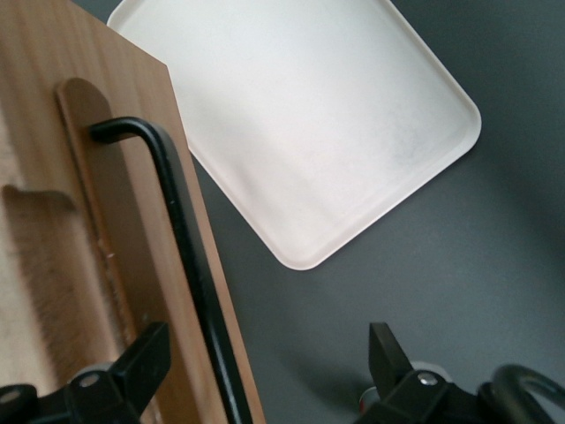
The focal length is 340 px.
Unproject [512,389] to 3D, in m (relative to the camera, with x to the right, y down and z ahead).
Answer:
(0.059, 0.046, 0.088)

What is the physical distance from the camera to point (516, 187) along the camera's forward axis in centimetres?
35.9

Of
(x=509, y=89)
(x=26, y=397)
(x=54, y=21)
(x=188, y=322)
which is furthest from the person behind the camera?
(x=509, y=89)

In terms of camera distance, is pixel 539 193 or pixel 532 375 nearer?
pixel 532 375

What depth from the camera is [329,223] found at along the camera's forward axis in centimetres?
39.6

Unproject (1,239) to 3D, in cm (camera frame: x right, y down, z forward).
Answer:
(-9.4, 0.9, 11.1)

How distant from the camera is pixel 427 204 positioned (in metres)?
0.377

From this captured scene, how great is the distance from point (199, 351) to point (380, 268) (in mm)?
248

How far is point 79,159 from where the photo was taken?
5.69 inches

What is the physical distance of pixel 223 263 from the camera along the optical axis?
1.403 feet

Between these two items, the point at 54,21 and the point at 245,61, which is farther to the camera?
the point at 245,61

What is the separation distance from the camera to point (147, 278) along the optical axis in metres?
0.173

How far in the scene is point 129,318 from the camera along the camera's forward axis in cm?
15.0

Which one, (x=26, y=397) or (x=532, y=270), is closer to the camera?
(x=26, y=397)

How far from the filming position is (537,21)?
1.103ft

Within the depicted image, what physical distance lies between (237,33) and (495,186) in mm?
332

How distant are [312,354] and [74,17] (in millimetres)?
400

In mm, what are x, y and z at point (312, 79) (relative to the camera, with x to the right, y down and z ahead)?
(29, -148, 378)

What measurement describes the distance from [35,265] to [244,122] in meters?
0.307

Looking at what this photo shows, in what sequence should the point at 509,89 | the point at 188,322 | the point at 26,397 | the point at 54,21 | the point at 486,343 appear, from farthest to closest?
1. the point at 486,343
2. the point at 509,89
3. the point at 188,322
4. the point at 54,21
5. the point at 26,397

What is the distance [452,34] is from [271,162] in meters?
0.233

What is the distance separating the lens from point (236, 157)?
0.404 meters

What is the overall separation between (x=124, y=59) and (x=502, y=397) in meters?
0.246
